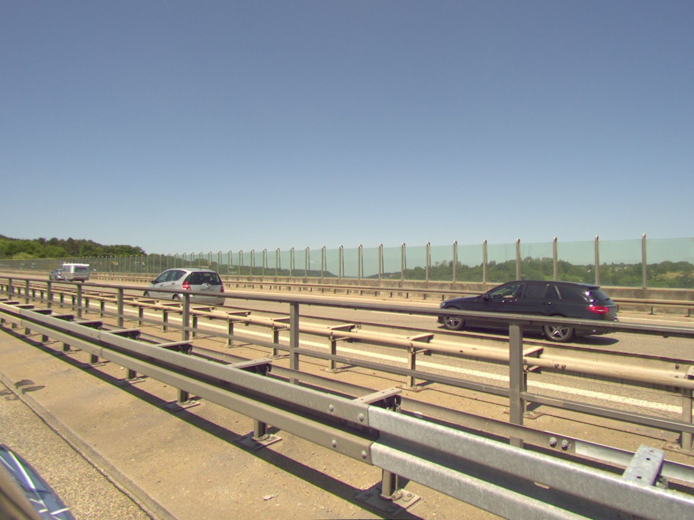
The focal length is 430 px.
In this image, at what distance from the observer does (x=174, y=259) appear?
52532mm

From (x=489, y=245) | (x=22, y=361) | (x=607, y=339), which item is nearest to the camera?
(x=22, y=361)

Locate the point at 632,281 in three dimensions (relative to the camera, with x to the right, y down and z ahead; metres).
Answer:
(13.58, 0.97, 19.92)

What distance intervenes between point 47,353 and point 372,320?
9.15m

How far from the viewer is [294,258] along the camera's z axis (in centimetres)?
3746

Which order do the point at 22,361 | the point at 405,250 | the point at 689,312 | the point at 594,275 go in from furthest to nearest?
the point at 405,250, the point at 594,275, the point at 689,312, the point at 22,361

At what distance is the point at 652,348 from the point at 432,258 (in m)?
18.5

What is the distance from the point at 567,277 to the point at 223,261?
34130 mm

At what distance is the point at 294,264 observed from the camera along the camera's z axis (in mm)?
36968

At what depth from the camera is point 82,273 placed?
50407 millimetres

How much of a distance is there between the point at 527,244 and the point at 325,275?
53.3ft

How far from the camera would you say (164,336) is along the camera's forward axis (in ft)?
30.1

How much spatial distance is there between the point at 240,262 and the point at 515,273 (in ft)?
90.0

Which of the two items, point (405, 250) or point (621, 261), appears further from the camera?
point (405, 250)

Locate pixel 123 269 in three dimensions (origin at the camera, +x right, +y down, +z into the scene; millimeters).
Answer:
(-31836, 1328, 63516)

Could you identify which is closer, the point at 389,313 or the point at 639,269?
the point at 389,313

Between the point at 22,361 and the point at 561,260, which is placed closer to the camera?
the point at 22,361

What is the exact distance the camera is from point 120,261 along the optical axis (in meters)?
65.2

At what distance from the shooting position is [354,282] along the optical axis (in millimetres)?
31968

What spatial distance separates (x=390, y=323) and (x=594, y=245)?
43.5 ft

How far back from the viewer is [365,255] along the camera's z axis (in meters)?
31.9

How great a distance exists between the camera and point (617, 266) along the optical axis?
20.2 meters

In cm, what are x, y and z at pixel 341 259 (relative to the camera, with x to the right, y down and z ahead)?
(-39, -3, 3312)
